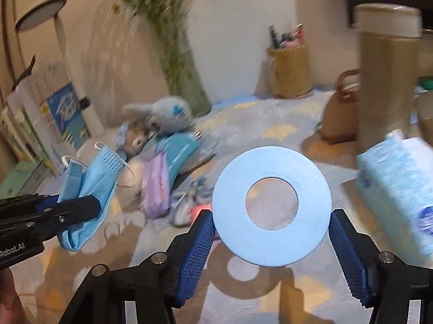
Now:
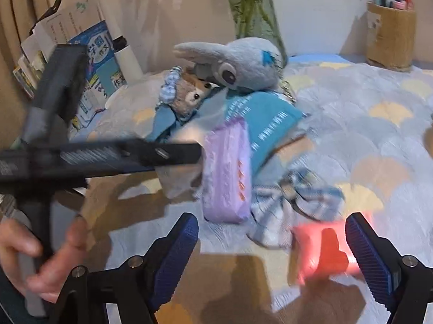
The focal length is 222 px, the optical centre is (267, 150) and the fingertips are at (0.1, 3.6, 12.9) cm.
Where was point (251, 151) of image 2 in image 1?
[168, 170]
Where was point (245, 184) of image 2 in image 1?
[164, 190]
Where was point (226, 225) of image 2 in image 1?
[157, 218]
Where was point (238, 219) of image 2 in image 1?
[162, 213]
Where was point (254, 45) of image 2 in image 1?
[168, 102]
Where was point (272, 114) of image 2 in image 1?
[181, 146]
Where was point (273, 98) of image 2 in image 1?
[183, 136]
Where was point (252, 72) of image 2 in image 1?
[168, 121]
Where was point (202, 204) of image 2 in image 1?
[141, 206]
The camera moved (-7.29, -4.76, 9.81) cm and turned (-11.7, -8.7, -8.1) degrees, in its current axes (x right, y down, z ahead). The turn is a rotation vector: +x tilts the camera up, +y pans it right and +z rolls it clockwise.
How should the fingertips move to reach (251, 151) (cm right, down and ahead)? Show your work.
Same point in image 1: (168, 170)
Lens distortion: too large to triangulate
Depth by eye ≈ 19.0 cm
Right of the camera = (x − centre x) × depth ÷ focal length = (251 − 267) × 19.0 ÷ 222 = -1.4 cm
Down from the camera = (y − centre y) × depth ÷ focal length = (151 − 150) × 19.0 ÷ 222 = 0.1 cm
From the fingertips = (right, down, depth) − fingertips = (-1.4, 0.1, 19.0) − (0.1, 3.6, 12.9) = (-1.5, -3.5, 6.1) cm
Between the fingers? no
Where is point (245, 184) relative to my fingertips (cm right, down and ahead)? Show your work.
Same point in image 1: (164, 190)
Lens distortion: noticeable, but triangulation still works here
Corrected for the turn = (164, 190) rotated by (11.7, 8.7, 8.1) degrees = (202, 132)
Parallax in y = 132 − 184 = -52 px
Pixels from centre = 132 − 150 = -18 px
Depth = (focal length × move down − pixels from centre × move ahead) ÷ parallax = (222 × (-4.76) − (-18) × 9.81) ÷ (-52) = (-1056.72 − (-176.58)) ÷ (-52) = -880.14 ÷ (-52) = 16.9 cm
Right of the camera = (x − centre x) × depth ÷ focal length = (245 − 267) × 16.9 ÷ 222 = -1.7 cm
Down from the camera = (y − centre y) × depth ÷ focal length = (184 − 150) × 16.9 ÷ 222 = 2.6 cm
From the fingertips = (right, down, depth) − fingertips = (-1.7, 2.6, 16.9) − (0.1, 3.6, 12.9) = (-1.8, -1.0, 4.0) cm
Between the fingers? no
